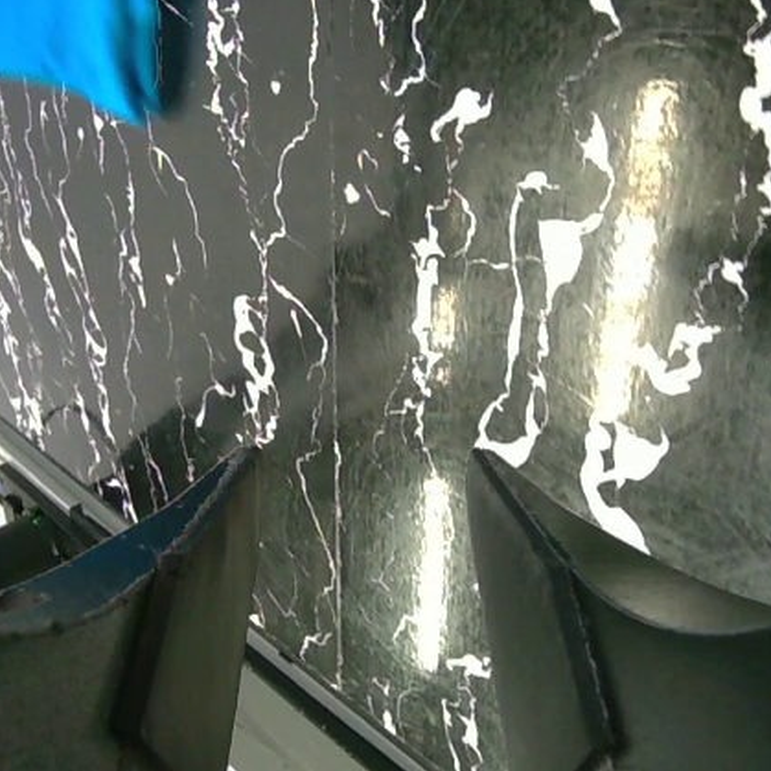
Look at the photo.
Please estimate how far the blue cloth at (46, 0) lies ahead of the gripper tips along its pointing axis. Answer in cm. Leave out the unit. 20.4
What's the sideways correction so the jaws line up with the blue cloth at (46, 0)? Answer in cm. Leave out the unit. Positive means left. +12.2
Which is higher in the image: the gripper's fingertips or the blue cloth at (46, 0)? the blue cloth at (46, 0)
